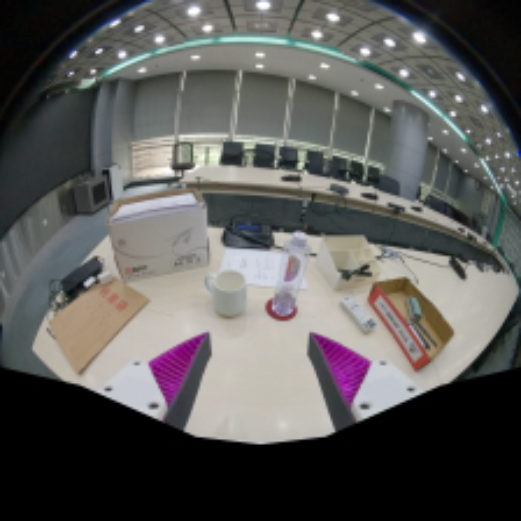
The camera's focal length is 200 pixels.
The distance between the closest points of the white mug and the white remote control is 12 in.
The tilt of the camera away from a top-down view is 55 deg.
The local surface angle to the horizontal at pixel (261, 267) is 0 deg.
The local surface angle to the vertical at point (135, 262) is 0 deg.
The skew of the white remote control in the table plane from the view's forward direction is 31 deg.
